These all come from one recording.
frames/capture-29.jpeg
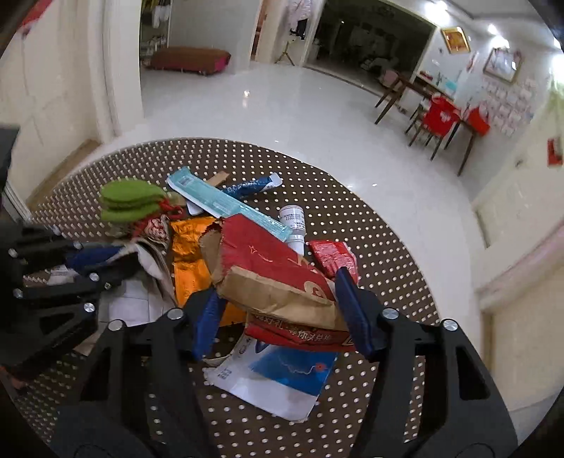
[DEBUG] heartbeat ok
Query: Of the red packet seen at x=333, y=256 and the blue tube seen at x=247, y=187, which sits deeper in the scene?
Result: blue tube
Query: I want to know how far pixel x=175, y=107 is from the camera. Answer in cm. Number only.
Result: 163.5
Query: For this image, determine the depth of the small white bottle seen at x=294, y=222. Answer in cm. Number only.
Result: 19.8
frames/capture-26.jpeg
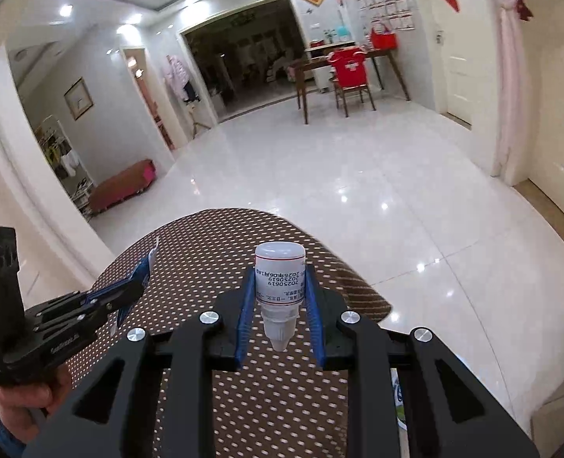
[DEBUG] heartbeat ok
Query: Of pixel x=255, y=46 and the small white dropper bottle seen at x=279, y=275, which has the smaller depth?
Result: small white dropper bottle seen at x=279, y=275
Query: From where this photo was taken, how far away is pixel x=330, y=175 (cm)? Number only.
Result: 171.9
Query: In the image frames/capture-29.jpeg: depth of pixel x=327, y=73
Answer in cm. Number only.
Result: 350.5
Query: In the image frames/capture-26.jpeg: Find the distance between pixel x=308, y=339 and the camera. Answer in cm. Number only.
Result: 23.3
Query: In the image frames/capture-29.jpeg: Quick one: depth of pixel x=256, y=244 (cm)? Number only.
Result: 11.8
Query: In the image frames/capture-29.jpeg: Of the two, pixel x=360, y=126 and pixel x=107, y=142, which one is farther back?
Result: pixel x=360, y=126
